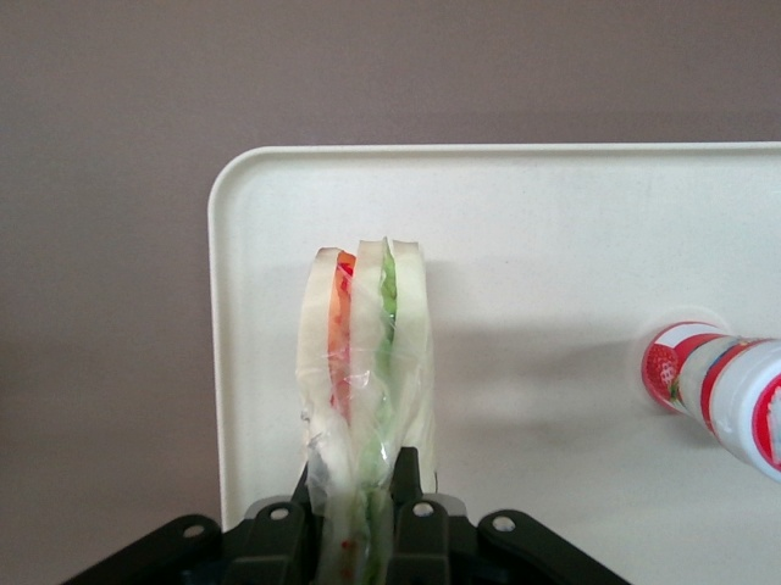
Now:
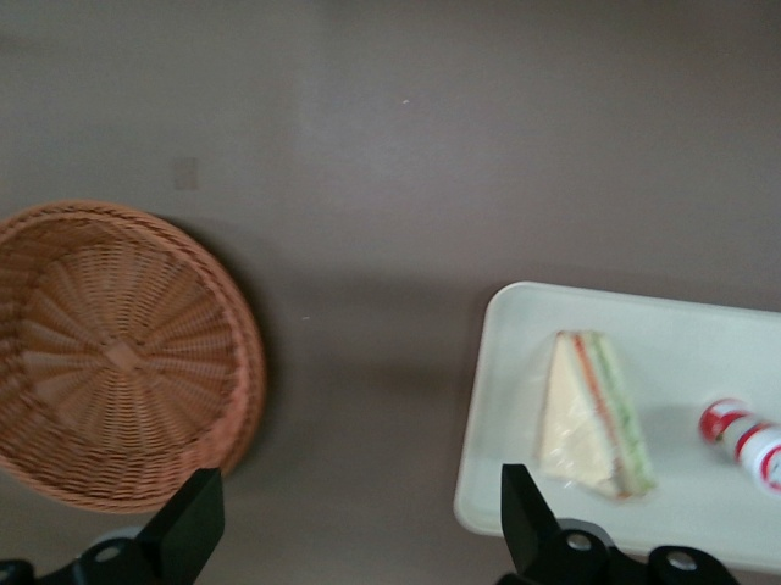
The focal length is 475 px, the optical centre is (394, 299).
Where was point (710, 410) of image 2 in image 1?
[655, 343]
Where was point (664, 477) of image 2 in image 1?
[600, 481]
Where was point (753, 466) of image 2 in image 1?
[739, 426]
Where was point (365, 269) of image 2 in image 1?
[6, 177]
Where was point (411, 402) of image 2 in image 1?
[132, 404]
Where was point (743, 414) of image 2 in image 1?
[708, 338]
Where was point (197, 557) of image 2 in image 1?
on the gripper
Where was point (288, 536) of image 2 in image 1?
out of view
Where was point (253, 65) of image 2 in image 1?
out of view
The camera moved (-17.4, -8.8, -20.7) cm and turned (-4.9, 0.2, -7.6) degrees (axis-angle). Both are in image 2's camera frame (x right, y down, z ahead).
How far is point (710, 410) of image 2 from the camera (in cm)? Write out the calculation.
Match in image 1: (655, 343)
Lens distortion: small
Corrected for the turn = (655, 343) rotated by (4.9, -0.2, 7.6) degrees = (646, 336)
Shift in y = 336 - 410 = -74 px
Pixels from centre = 336 - 299 = 37 px
Depth = (focal length * move down - pixels from centre * move ahead) / shift = (475 * (-8.8) - 37 * (-20.7)) / (-74) = (-4180 - (-765.9)) / (-74) = -3414.1 / (-74) = 46.1 cm
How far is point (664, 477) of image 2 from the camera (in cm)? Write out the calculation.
Match in image 1: (600, 481)
Lens distortion: small
Corrected for the turn = (600, 481) rotated by (4.9, -0.2, 7.6) degrees = (569, 460)
Shift in x = 569 - 664 = -95 px
Pixels from centre = 569 - 394 = 175 px
Depth = (focal length * move right - pixels from centre * move ahead) / shift = (475 * (-17.4) - 175 * (-20.7)) / (-95) = (-8265 - (-3622.5)) / (-95) = -4642.5 / (-95) = 48.9 cm
